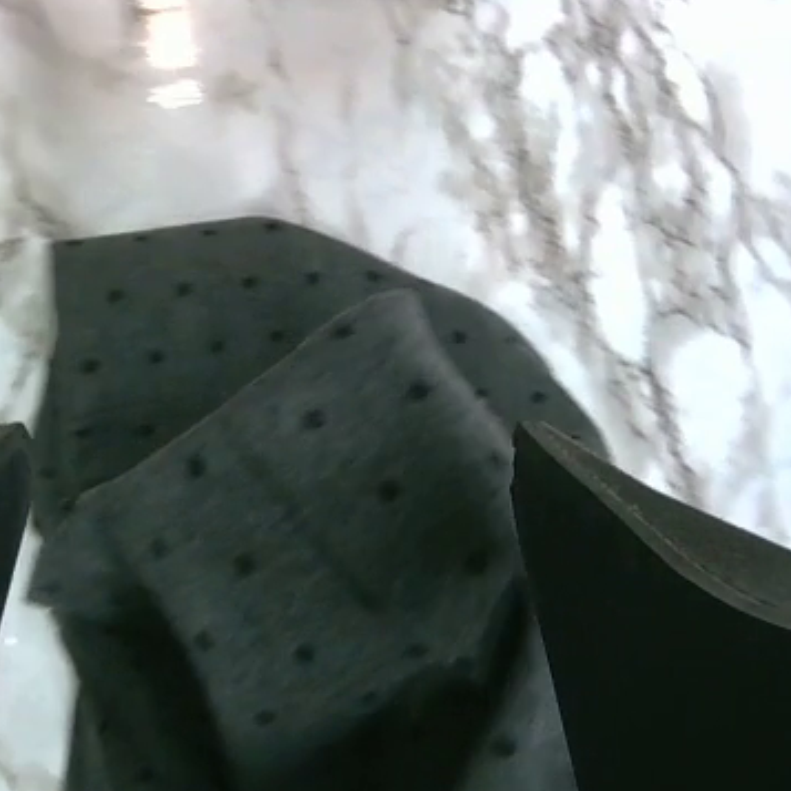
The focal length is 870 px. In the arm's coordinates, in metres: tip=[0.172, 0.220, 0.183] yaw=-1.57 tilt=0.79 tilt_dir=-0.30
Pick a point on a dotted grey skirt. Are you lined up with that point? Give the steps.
Dotted grey skirt: pixel (298, 546)
Going straight down, the gripper lands at: (238, 414)
Offset right in the picture ≈ 0.010 m
Offset up in the picture ≈ -0.025 m
Picture right, in the arm's axes = (cos(yaw), sin(yaw)) = (cos(-1.57), sin(-1.57)) = (0.001, -1.000)
Picture up, in the arm's axes = (-sin(yaw), cos(yaw)) = (1.000, 0.001)
Move = offset right × picture right + offset up × picture up = 0.010 × (0.001, -1.000) + (-0.025) × (1.000, 0.001) = (-0.025, -0.010) m
Goal = tip + move = (0.172, 0.220) + (-0.025, -0.010) = (0.147, 0.210) m
Distance to move = √((-0.025)² + (-0.010)²) = 0.027 m
Lined up (within 0.02 m)? 0.027 ≥ 0.02, so no
